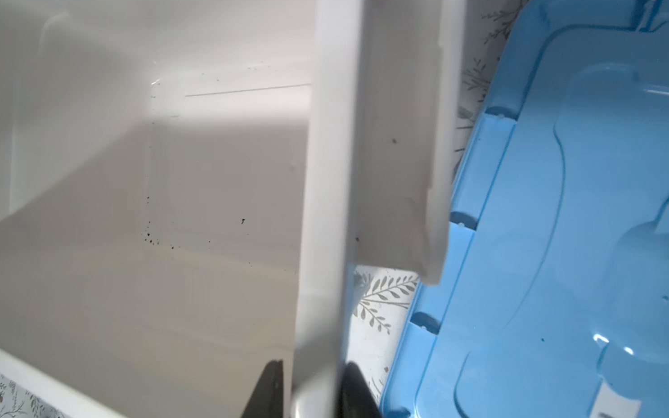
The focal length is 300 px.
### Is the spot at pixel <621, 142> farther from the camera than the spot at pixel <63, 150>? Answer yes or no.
No

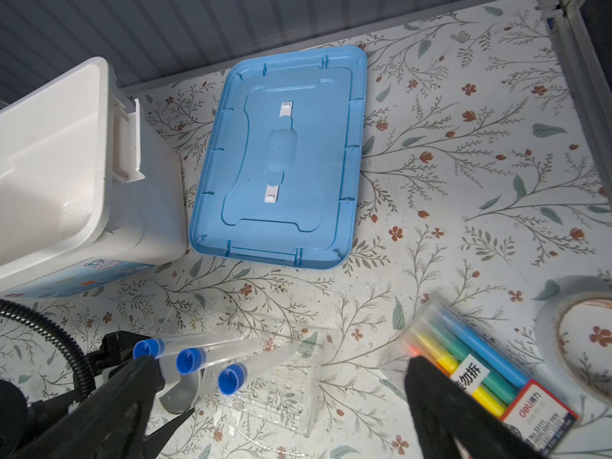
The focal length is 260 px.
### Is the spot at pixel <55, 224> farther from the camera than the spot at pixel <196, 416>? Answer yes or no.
Yes

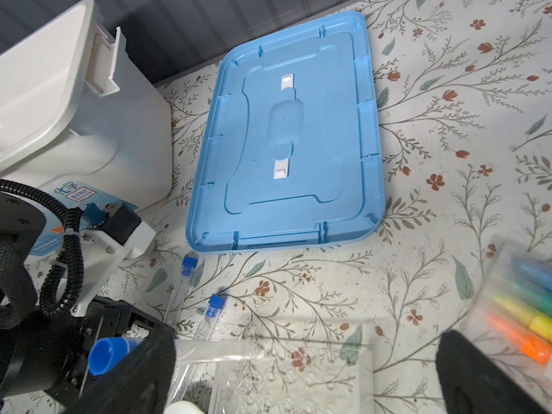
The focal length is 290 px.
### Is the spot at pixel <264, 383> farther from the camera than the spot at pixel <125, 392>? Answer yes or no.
Yes

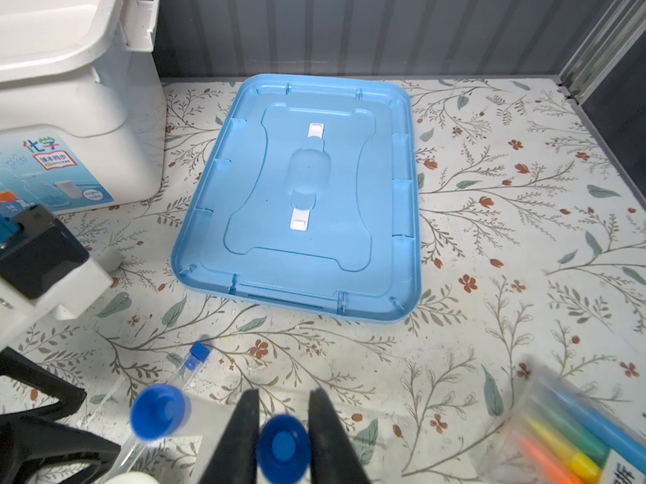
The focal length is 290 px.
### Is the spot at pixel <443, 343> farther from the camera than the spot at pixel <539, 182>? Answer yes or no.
No

